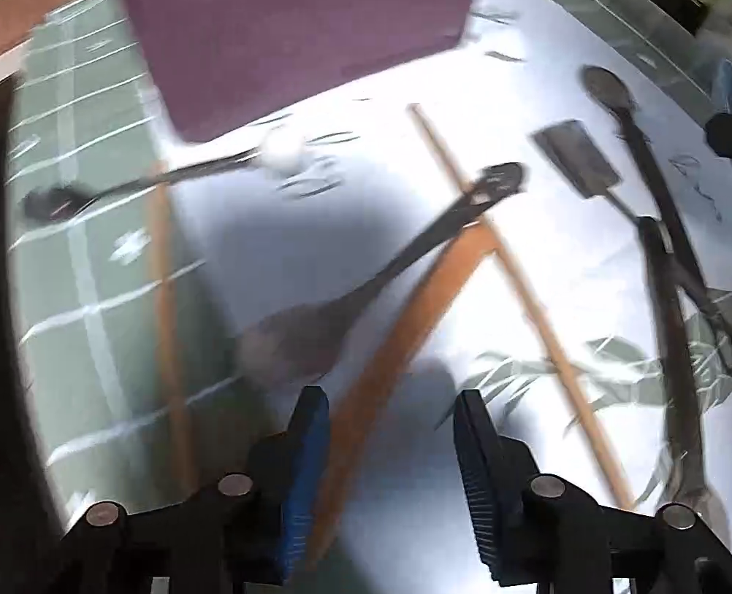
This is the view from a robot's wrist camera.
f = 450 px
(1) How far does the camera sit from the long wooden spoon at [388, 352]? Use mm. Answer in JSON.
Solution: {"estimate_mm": 148}
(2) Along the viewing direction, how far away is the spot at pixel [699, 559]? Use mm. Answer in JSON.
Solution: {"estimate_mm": 49}
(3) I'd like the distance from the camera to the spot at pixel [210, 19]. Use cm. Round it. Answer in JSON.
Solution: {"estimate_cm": 14}
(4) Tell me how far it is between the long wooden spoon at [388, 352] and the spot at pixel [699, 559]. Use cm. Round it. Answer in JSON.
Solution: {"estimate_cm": 11}
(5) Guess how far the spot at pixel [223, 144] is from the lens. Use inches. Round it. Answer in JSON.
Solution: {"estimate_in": 7}
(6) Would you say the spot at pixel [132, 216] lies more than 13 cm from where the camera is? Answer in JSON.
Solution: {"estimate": true}
